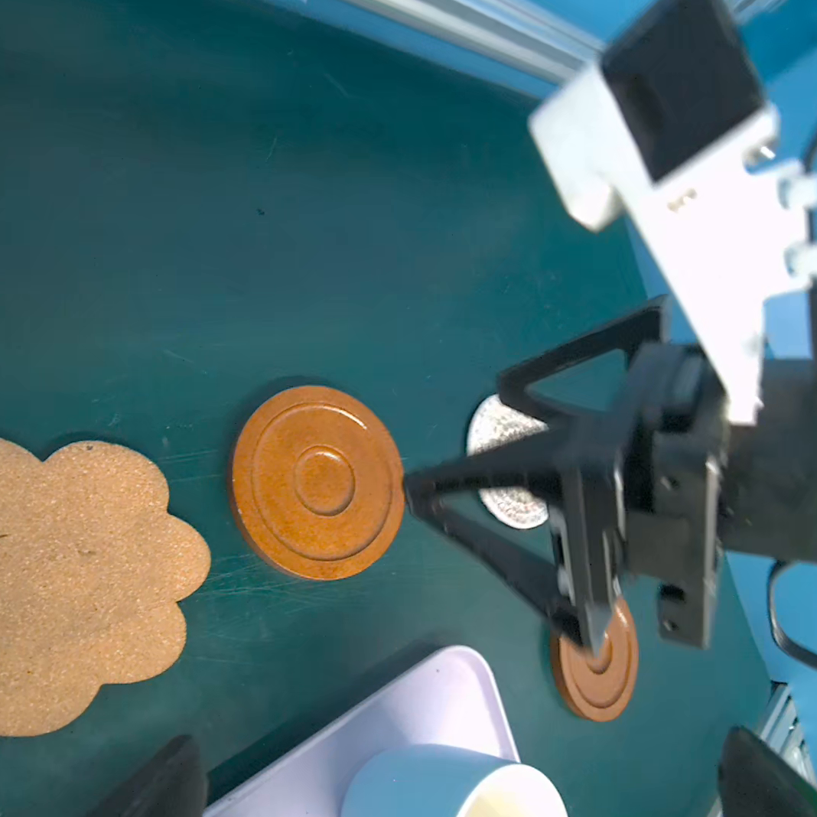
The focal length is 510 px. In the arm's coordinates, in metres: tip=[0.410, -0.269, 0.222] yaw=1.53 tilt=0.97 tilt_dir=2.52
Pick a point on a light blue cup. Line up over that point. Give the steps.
Light blue cup: pixel (442, 806)
Spot straight below the gripper: (187, 678)
Offset right in the image ~ 0.088 m
Offset up in the image ~ -0.047 m
Image right, in the arm's axes = (cos(yaw), sin(yaw)) = (cos(1.53), sin(1.53)) = (0.041, 0.999)
Image up, in the arm's axes = (-sin(yaw), cos(yaw)) = (-0.999, 0.041)
Move = offset right * image right + offset up * image up = 0.088 * (0.041, 0.999) + (-0.047) * (-0.999, 0.041) = (0.051, 0.086) m
Target = tip + move = (0.410, -0.269) + (0.051, 0.086) = (0.461, -0.183) m
Length of the move = sqrt(0.051**2 + 0.086**2) = 0.100 m
Lined up before the move (within 0.02 m)? 0.100 >= 0.02, so no
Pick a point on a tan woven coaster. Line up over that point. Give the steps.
Tan woven coaster: pixel (14, 574)
Spot straight below the gripper: (187, 678)
Offset right in the image ~ -0.073 m
Offset up in the image ~ 0.042 m
Image right, in the arm's axes = (cos(yaw), sin(yaw)) = (cos(1.53), sin(1.53)) = (0.041, 0.999)
Image up, in the arm's axes = (-sin(yaw), cos(yaw)) = (-0.999, 0.041)
Move = offset right * image right + offset up * image up = -0.073 * (0.041, 0.999) + 0.042 * (-0.999, 0.041) = (-0.045, -0.071) m
Target = tip + move = (0.410, -0.269) + (-0.045, -0.071) = (0.365, -0.340) m
Length of the move = sqrt((-0.045)**2 + (-0.071)**2) = 0.084 m
Lined up before the move (within 0.02 m)? 0.084 >= 0.02, so no
